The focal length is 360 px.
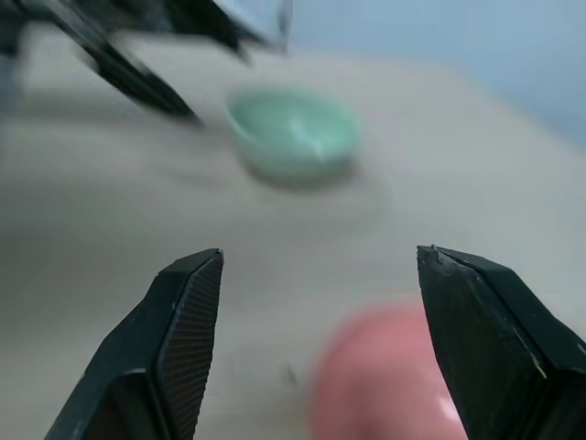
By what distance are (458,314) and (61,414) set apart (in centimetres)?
7.4

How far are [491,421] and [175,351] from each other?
5.8cm

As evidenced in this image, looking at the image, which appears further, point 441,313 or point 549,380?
point 441,313

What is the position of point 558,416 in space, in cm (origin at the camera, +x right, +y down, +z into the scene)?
(4.2, 3.1, 5.6)

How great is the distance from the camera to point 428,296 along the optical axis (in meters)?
0.09

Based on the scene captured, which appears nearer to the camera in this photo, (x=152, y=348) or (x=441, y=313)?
(x=152, y=348)

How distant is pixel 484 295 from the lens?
6.9cm

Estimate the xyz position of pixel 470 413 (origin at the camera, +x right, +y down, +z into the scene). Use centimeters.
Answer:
(3.6, 3.8, 7.0)

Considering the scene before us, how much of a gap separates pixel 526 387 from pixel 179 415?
2.32 inches

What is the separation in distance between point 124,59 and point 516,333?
24.5cm

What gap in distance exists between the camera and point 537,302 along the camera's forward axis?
6.6 cm

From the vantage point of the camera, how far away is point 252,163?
0.36 metres

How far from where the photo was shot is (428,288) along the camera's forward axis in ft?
0.31

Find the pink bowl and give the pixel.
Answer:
[385,375]

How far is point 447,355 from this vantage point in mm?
80

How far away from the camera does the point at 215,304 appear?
0.09 meters

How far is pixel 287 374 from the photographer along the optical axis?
192 mm
